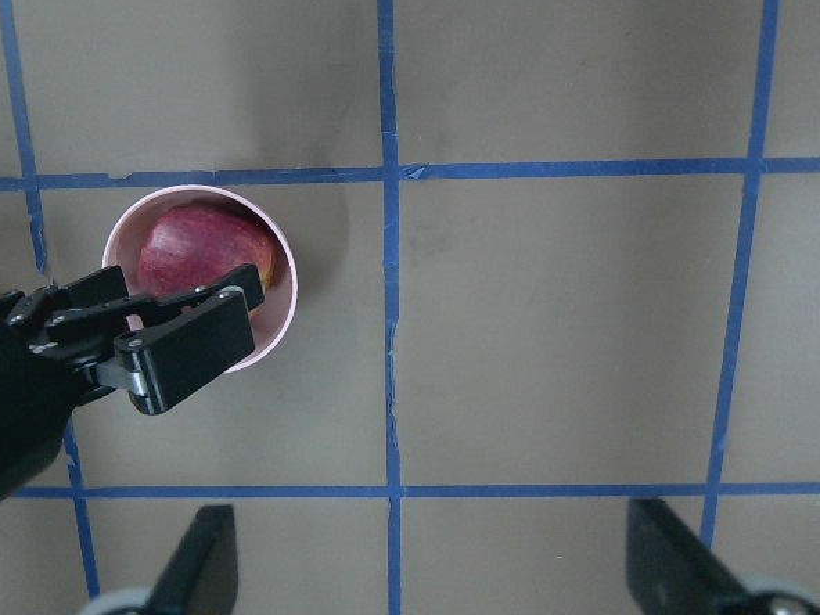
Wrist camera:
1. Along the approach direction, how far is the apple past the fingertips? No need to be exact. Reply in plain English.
Around 9 inches forward.
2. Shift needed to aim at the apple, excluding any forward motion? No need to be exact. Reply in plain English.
Move 5 inches left and 2 inches up to align with the apple.
